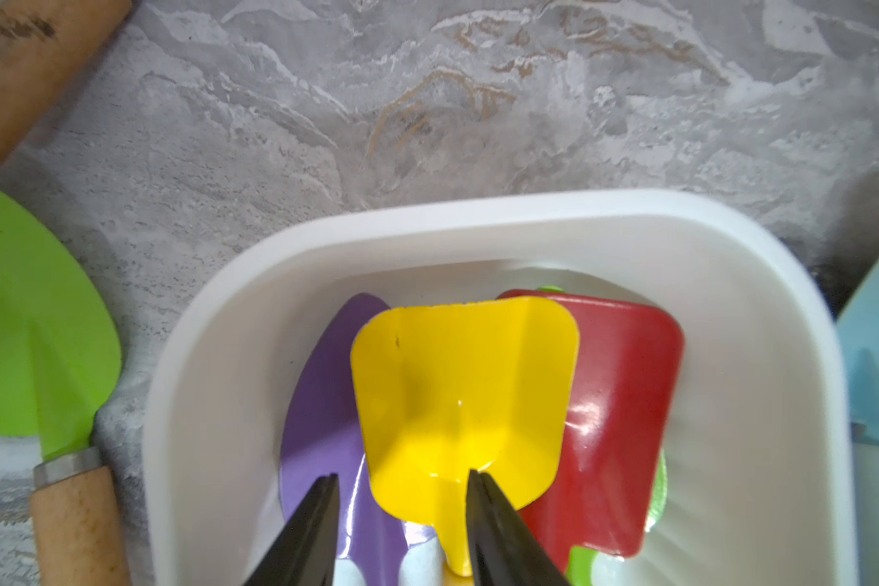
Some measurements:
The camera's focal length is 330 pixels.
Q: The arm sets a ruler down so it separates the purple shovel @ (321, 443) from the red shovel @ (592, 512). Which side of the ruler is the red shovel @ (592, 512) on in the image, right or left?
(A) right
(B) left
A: A
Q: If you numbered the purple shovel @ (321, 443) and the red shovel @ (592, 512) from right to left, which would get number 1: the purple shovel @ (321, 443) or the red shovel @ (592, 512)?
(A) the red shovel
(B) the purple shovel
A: A
